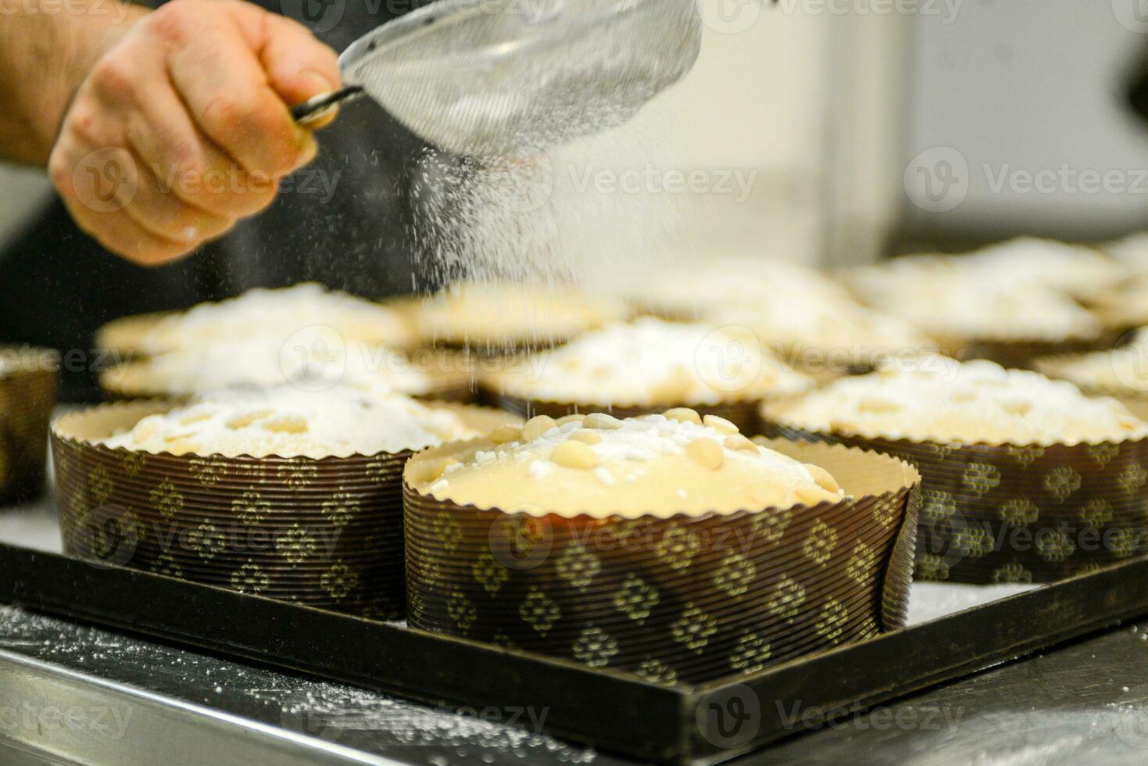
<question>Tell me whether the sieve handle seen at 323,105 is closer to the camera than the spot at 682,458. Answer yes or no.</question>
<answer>No.</answer>
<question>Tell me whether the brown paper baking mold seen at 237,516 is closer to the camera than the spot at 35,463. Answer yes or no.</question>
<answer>Yes.</answer>
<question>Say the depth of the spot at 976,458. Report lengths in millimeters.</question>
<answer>699 millimeters.</answer>
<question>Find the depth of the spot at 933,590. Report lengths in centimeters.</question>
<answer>70.7 centimeters.</answer>
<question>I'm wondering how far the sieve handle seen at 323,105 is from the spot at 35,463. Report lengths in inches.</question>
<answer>10.4 inches.</answer>
